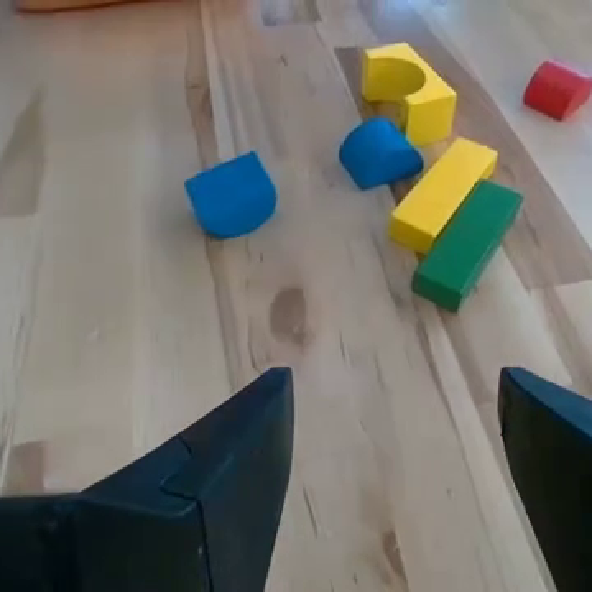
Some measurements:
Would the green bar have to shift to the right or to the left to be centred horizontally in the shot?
left
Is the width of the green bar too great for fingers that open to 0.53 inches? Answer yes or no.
yes
